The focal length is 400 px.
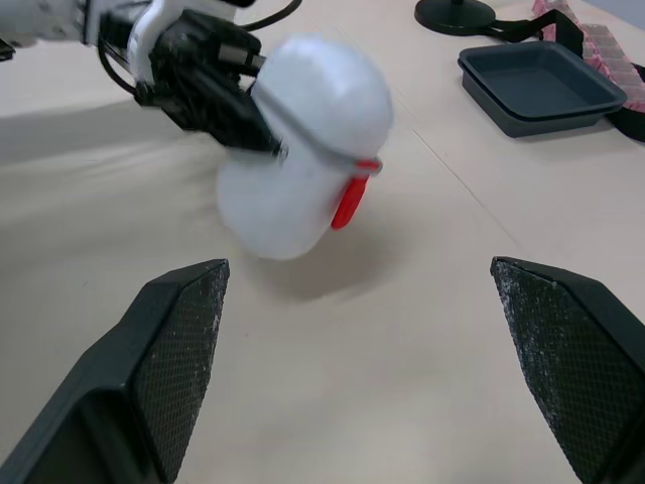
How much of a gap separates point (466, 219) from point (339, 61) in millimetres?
184

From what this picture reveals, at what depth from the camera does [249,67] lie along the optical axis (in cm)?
24.3

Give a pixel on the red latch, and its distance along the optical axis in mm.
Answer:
(349,201), 212 mm

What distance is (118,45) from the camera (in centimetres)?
25.5

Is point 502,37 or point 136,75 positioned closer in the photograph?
point 136,75

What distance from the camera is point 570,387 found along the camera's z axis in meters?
0.070

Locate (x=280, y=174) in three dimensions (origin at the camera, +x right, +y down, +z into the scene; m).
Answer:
(-0.022, -0.034, 0.198)

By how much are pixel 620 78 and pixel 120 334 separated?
22.57 inches

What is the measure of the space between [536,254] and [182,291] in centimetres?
28.8

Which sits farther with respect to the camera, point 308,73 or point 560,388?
point 308,73

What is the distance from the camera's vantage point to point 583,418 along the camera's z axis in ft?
0.222

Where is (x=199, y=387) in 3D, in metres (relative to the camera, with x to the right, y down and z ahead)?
(-0.026, 0.029, 0.080)

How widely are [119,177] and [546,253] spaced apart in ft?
1.141

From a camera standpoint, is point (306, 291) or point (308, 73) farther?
point (306, 291)

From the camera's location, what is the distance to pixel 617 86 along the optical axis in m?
0.439

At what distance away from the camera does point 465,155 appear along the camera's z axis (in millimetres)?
369

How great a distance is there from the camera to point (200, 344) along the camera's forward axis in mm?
80

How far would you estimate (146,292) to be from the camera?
0.238 ft
